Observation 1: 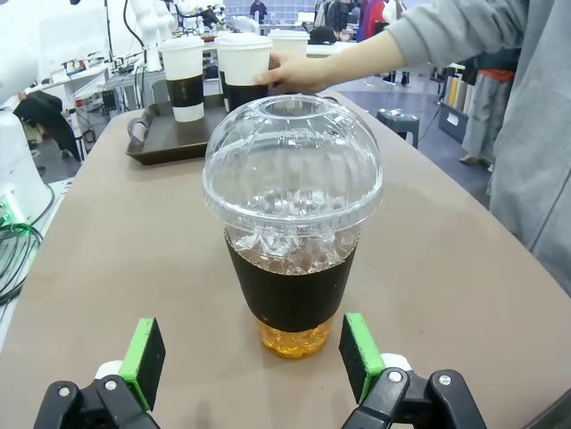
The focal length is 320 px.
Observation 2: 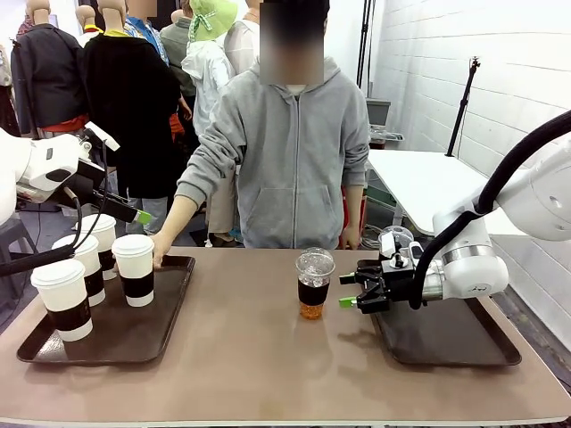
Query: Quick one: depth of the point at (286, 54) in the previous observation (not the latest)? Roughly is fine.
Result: Somewhere near 50 centimetres.
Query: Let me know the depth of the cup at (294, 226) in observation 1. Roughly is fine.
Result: Close to 13 centimetres.
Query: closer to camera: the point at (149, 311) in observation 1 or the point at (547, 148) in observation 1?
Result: Going with the point at (149, 311) in observation 1.
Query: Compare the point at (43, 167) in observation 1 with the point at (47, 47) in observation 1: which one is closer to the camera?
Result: The point at (47, 47) in observation 1, I think.
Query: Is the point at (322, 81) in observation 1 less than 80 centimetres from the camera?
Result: yes
